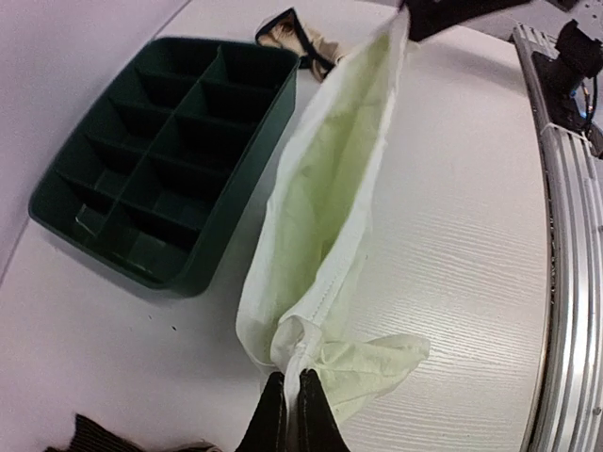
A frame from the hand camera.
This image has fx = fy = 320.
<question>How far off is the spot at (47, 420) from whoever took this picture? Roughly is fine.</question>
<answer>approx. 26 cm</answer>
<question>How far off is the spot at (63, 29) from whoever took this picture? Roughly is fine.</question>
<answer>approx. 35 cm</answer>
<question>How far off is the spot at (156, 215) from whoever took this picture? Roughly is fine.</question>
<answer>approx. 29 cm</answer>
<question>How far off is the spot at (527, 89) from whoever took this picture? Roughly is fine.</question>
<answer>approx. 43 cm</answer>
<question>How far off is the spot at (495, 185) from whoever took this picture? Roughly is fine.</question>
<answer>approx. 36 cm</answer>
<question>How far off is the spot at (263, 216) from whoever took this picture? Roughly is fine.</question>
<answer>approx. 36 cm</answer>
